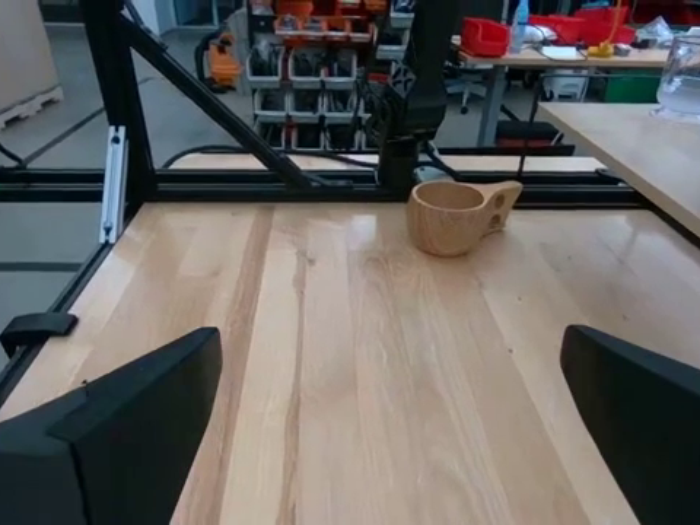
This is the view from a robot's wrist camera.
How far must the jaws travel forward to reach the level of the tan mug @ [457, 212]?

410 millimeters.

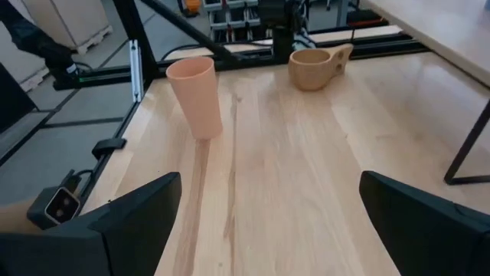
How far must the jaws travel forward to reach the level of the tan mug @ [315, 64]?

420 millimeters.

